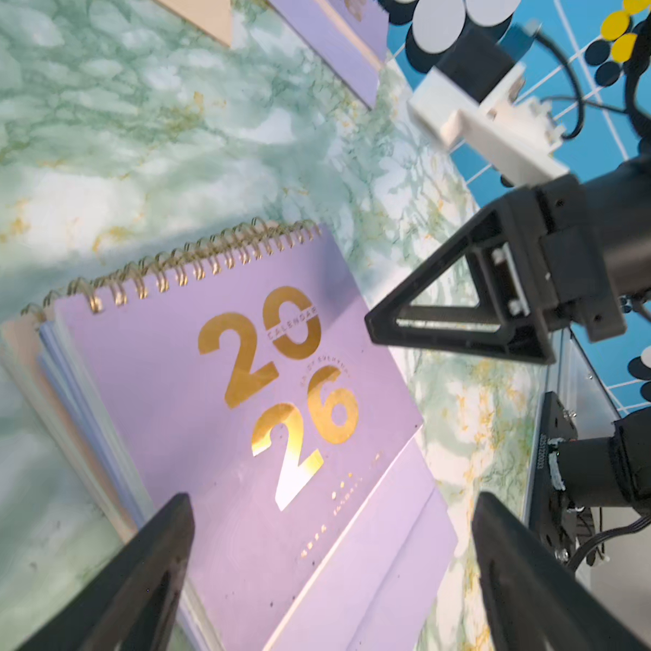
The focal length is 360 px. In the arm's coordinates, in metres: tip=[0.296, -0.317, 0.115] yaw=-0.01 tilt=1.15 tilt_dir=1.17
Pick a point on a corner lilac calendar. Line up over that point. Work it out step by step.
Corner lilac calendar: at (231, 391)
Where the gripper would land: (212, 518)
Gap right in the picture ~ 0.000 m
Gap up in the picture ~ 0.046 m
Picture right, in the arm's axes = (cos(yaw), sin(yaw)) = (cos(-0.01), sin(-0.01)) = (1.000, -0.010)
Picture up, in the arm's axes = (-sin(yaw), cos(yaw)) = (0.010, 1.000)
Move = gap right * picture right + gap up * picture up = 0.000 * (1.000, -0.010) + 0.046 * (0.010, 1.000) = (0.000, 0.046) m
Target = tip + move = (0.296, -0.317) + (0.000, 0.046) = (0.296, -0.271) m
Distance to move = sqrt(0.000**2 + 0.046**2) = 0.046 m
Lined up before moving (within 0.02 m)? 0.046 >= 0.02, so no
